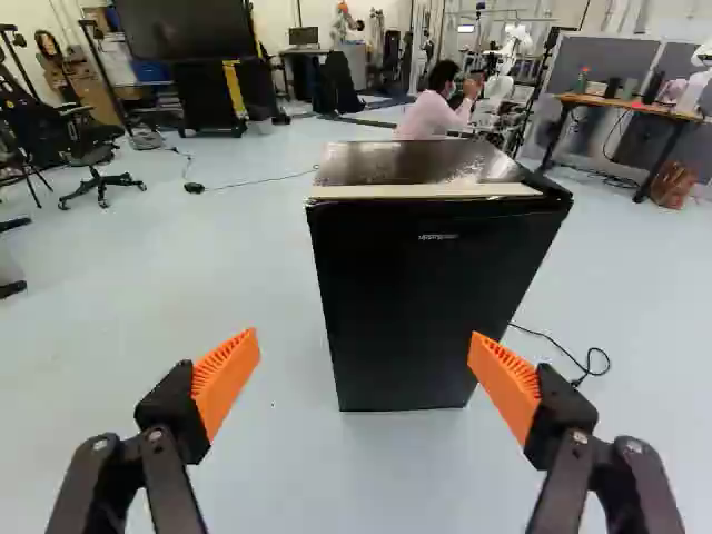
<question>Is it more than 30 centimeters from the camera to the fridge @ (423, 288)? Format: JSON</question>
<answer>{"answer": true}</answer>
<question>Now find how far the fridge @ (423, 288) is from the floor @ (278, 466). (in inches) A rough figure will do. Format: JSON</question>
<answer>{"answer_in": 28}</answer>
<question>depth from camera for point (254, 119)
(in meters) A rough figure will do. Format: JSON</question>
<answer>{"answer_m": 4.00}</answer>
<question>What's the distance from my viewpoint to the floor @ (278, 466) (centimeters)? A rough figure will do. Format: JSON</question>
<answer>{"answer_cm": 81}</answer>
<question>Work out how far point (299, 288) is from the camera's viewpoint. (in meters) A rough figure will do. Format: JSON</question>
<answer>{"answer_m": 1.44}</answer>
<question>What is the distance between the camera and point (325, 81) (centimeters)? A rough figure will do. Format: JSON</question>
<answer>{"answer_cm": 501}</answer>
